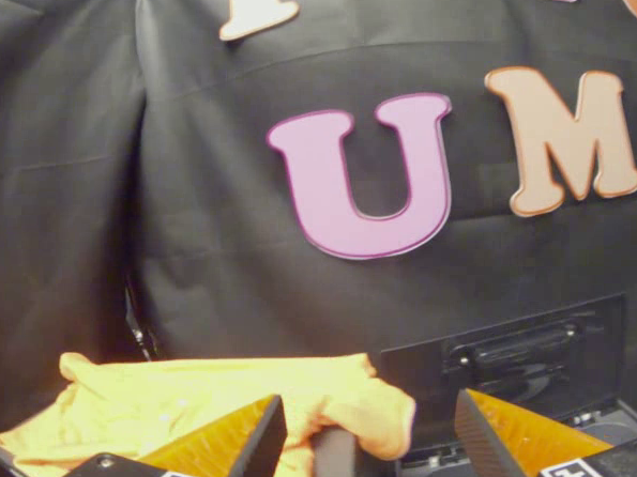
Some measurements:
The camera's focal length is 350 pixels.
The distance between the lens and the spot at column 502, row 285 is 21.9 inches.
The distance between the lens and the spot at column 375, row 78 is 21.1 inches.
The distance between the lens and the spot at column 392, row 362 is 14.4 inches.
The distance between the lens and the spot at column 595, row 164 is 19.1 inches.
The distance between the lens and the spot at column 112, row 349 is 21.8 inches.
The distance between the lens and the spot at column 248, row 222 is 24.2 inches.
